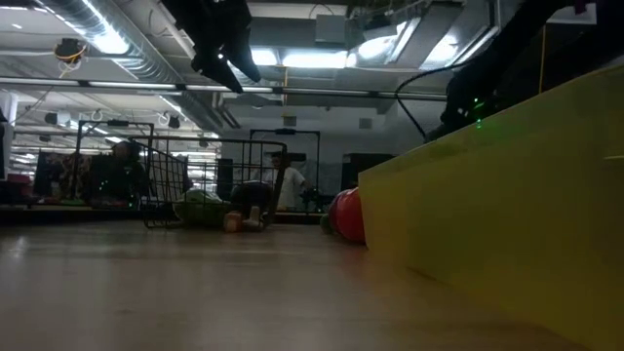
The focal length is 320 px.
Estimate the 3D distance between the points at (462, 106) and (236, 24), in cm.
41.1
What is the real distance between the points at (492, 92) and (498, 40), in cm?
8.8
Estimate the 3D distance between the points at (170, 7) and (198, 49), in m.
0.068
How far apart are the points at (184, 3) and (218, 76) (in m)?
0.127
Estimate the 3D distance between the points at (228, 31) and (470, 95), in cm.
41.4
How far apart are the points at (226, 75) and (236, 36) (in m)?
0.121
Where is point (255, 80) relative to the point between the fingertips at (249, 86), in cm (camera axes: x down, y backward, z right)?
0.2, 4.0, 1.9
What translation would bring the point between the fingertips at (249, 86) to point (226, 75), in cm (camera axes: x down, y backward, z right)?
-2.6, -2.2, -4.5
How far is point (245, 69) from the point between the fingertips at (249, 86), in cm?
5.7
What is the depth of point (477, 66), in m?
0.559
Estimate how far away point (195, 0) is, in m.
0.484
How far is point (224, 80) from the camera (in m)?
0.579
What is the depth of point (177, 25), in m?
0.510
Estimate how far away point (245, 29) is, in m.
0.478
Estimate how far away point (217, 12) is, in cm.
50.1
